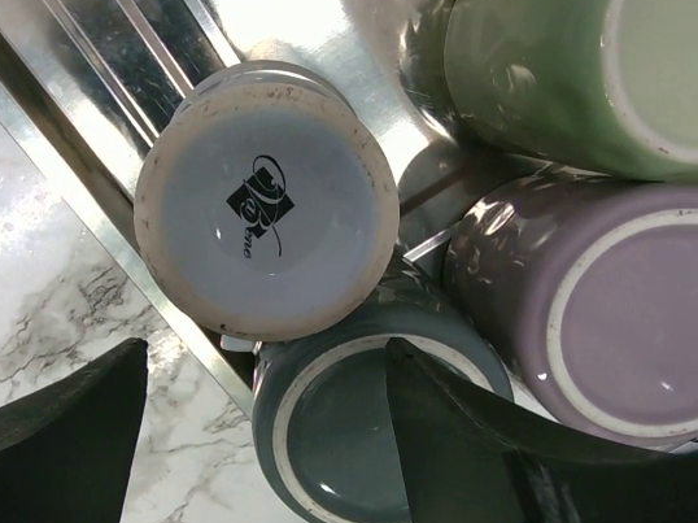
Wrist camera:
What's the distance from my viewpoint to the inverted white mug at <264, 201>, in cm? 12.7 centimeters from the camera.
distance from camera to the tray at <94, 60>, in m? 0.198 meters, roughly.
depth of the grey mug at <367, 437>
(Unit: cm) The grey mug at <367, 437> sits about 16.0 centimeters away.
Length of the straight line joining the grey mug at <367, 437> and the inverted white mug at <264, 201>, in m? Straight line: 0.083 meters.
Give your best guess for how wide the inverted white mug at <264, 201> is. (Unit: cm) About 6.6 centimeters, judging by the image.
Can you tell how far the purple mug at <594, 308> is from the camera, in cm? Estimated at 14.8 centimeters.
